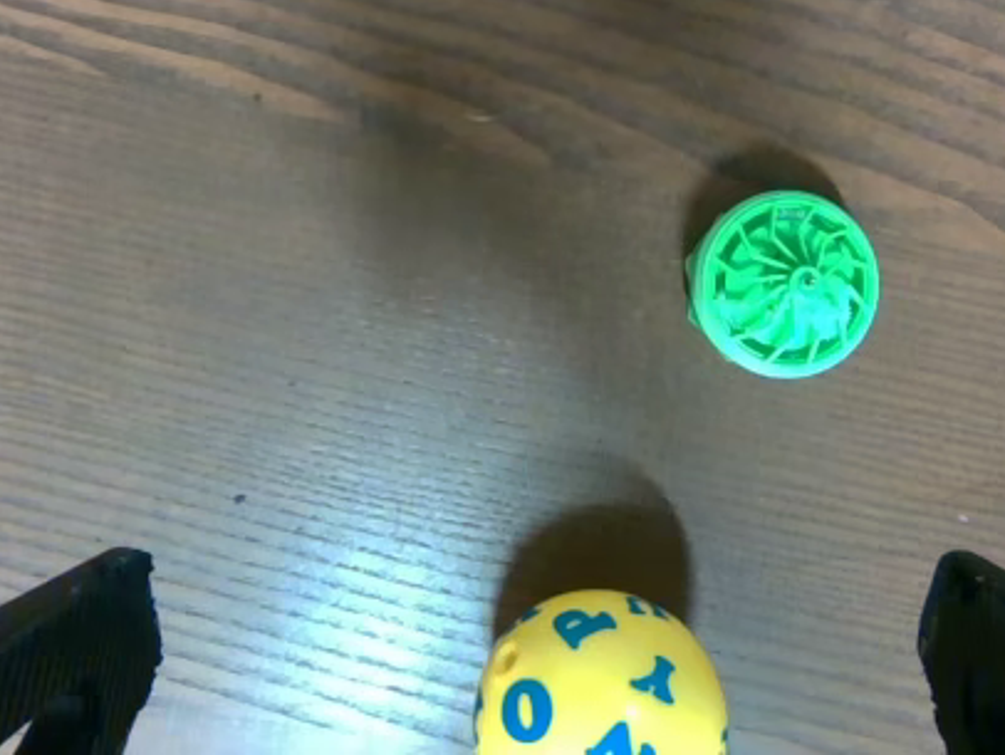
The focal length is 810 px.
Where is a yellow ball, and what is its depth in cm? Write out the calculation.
Position in the image: (602, 684)
Opposite edges: (486, 672), (714, 672)
Apparent size = 714 - 486 = 228 px
Real size ~ 5.7 cm
Depth = focal length * real size / apparent size = 810 * 5.7 / 228 = 20.2 cm
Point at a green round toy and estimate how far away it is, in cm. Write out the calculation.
Position in the image: (783, 271)
Opposite edges: (720, 351), (853, 218)
Apparent size = sqrt((853 - 720)**2 + (351 - 218)**2) = 188 px
Real size ~ 5.2 cm
Depth = focal length * real size / apparent size = 810 * 5.2 / 188 = 22.4 cm
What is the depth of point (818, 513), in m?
0.249
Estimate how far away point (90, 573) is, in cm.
8.6
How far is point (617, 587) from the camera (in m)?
0.246
